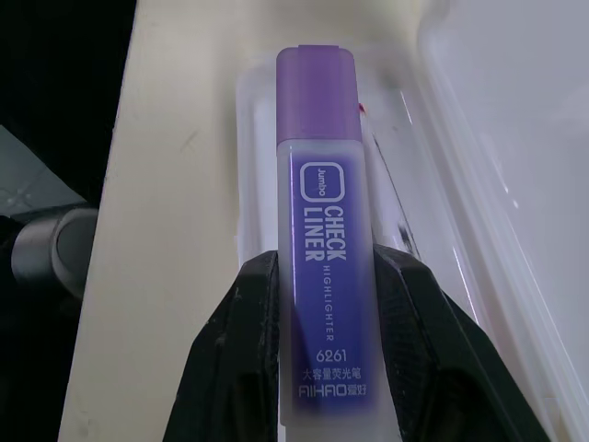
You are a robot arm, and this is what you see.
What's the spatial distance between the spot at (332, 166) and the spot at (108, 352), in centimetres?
That's roughly 11.9 centimetres.
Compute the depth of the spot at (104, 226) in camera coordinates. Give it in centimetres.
Close to 17.3 centimetres.
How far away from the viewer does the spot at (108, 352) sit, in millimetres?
That's 146 millimetres.
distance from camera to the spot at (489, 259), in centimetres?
Estimated at 14.6 centimetres.
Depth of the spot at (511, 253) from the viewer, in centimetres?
Close to 14.7 centimetres.
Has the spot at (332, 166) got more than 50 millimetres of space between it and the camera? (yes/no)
yes
